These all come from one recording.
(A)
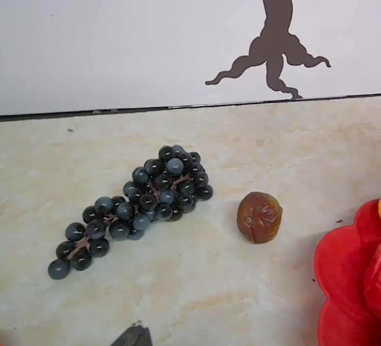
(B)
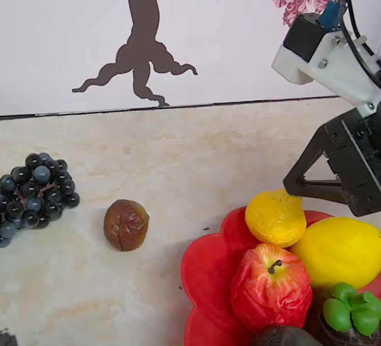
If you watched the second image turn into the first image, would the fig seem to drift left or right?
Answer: right
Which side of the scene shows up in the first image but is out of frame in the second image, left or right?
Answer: left
